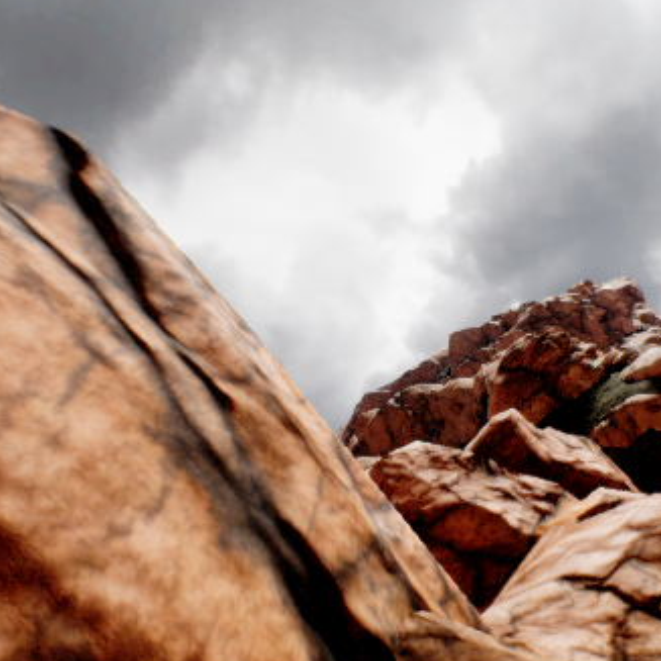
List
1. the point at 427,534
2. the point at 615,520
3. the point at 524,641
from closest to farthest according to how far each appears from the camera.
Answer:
1. the point at 524,641
2. the point at 615,520
3. the point at 427,534

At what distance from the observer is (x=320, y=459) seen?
960cm

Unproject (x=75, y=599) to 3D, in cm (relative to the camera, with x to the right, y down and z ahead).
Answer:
(-186, 202, 499)

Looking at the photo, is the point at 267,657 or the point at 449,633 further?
the point at 449,633

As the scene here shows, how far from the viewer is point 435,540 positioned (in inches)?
820

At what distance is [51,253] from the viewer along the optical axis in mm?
7987

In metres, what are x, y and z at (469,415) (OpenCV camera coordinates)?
(16.99, 10.38, 75.60)

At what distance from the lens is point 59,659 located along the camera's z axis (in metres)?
4.60

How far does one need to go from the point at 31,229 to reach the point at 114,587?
181 inches

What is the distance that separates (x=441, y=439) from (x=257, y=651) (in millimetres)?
73766

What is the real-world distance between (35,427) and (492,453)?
22581 millimetres

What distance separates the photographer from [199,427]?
7.60m

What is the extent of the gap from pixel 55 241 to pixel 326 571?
17.0 feet

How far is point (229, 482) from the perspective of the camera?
7.40 m

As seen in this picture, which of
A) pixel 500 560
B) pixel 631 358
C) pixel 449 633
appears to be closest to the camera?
pixel 449 633

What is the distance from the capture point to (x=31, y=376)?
239 inches

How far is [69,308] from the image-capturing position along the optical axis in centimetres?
713

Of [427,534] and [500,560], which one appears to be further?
[427,534]

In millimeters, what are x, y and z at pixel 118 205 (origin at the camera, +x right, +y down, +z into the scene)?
(-2991, -1771, 9963)

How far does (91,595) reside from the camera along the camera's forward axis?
16.8ft

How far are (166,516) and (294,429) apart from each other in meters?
3.37

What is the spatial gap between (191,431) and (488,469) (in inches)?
714

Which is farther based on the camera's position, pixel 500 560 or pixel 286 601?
pixel 500 560
